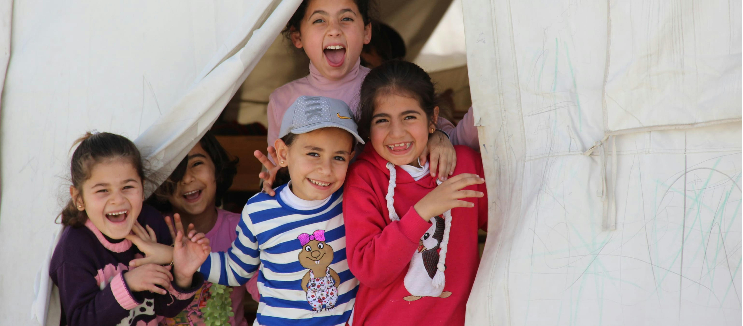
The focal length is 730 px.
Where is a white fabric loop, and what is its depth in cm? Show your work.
Pixel: (605, 181)
Endpoints: (604, 135), (609, 230)
Span in the image = sqrt((609 - 604)**2 + (230 - 135)**2) = 95 px
True span ~ 19.0 cm
Depth = focal length * true span / span in the image = 730 * 19.0 / 95 = 146.0 cm
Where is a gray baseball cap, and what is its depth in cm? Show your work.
Pixel: (317, 116)
Endpoints: (284, 116), (353, 116)
Span in the image = 353 - 284 = 69 px
True span ~ 15.8 cm
Depth = focal length * true span / span in the image = 730 * 15.8 / 69 = 167.2 cm
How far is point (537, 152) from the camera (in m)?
1.572
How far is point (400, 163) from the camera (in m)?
1.643
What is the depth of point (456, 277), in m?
1.618
